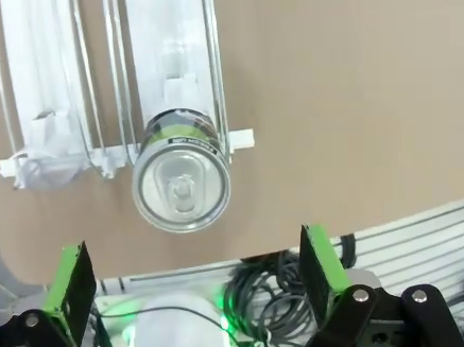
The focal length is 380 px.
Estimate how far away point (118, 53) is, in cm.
32.8
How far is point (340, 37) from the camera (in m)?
0.332
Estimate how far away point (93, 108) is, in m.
0.340
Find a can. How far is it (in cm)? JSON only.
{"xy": [181, 175], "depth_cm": 20.7}
